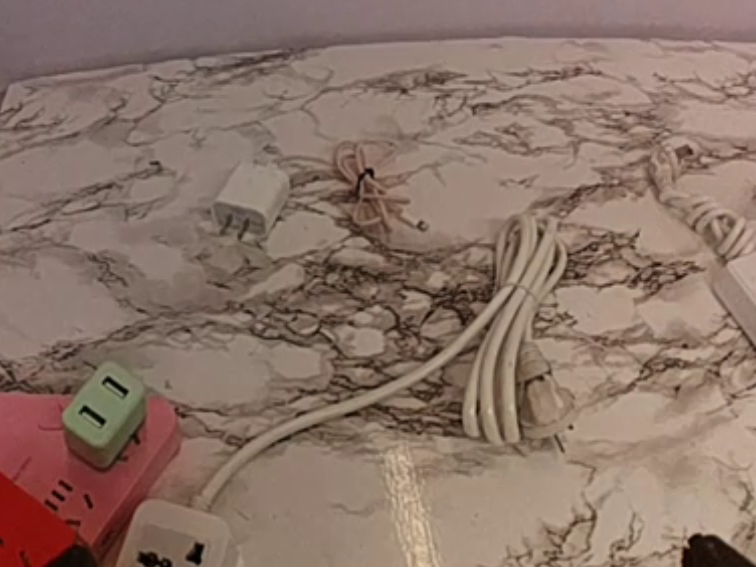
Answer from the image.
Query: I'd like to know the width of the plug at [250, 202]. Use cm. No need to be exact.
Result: About 4 cm
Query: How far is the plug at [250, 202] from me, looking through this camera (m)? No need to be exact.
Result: About 0.45 m
